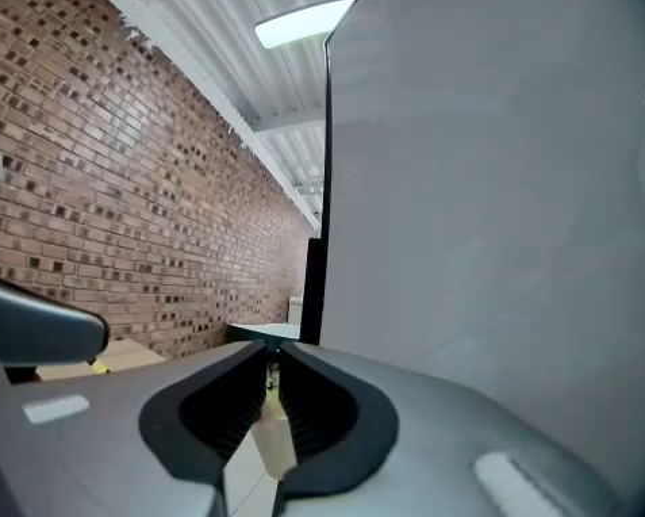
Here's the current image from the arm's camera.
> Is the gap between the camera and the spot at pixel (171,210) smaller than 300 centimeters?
Yep.
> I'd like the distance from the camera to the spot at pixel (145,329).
92.5 centimeters.
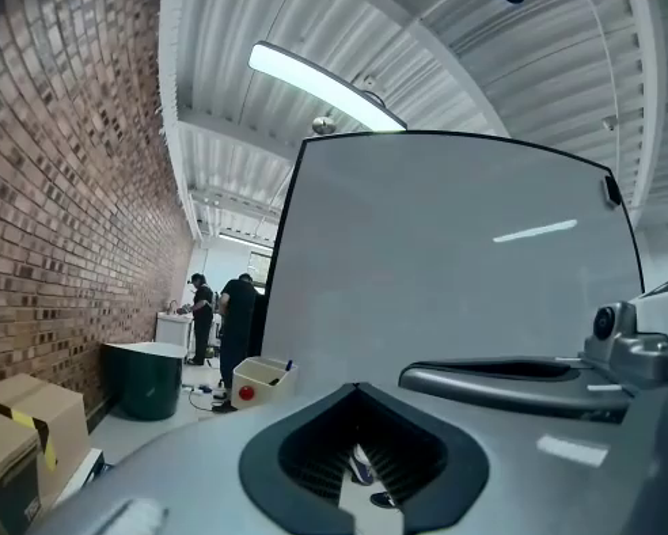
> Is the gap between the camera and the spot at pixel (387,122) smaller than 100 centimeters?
Nope.
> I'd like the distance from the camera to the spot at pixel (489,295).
39.6 centimeters.
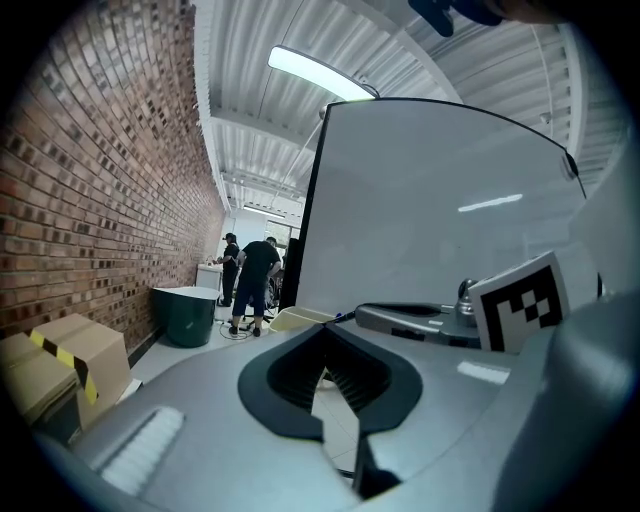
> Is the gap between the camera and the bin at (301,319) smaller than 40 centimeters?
Yep.
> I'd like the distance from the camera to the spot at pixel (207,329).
136.9 centimeters.
